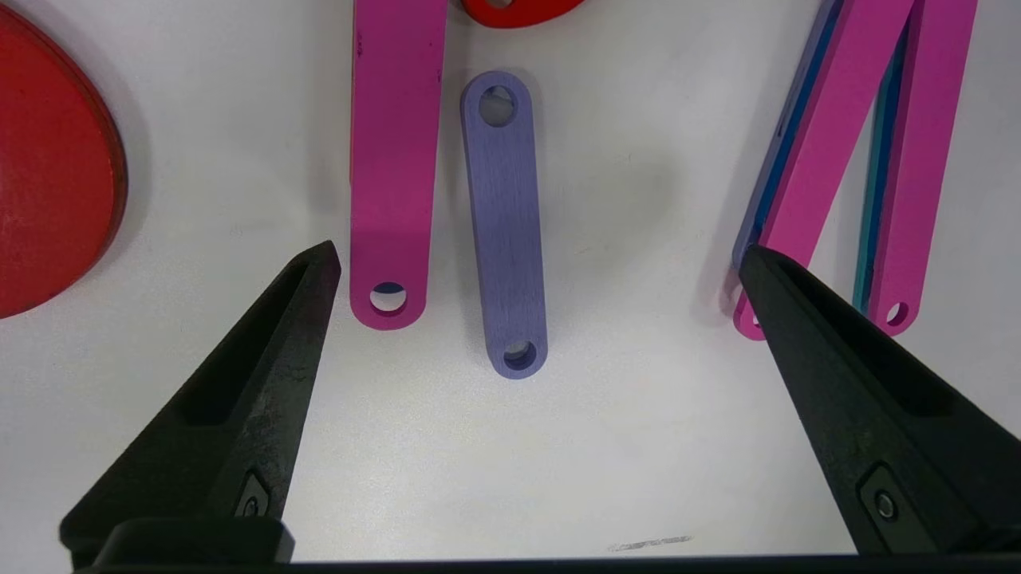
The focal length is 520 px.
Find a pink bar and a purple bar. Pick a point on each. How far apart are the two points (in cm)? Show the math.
Pink bar: pixel (395, 160), depth ≈ 12.2 cm
Purple bar: pixel (504, 223), depth ≈ 14.0 cm
Difference in the image plane ≈ 2.9 cm
Depth difference = 14.0 − 12.2 = 1.8 cm
Straight-line distance = √(difference in the image plane² + depth difference²) = √(2.9² + 1.8²) = 3.4 cm
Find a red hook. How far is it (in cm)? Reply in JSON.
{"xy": [48, 191], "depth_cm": 11.0}
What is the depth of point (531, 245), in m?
0.144
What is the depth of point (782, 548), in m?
0.233
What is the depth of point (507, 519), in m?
0.184
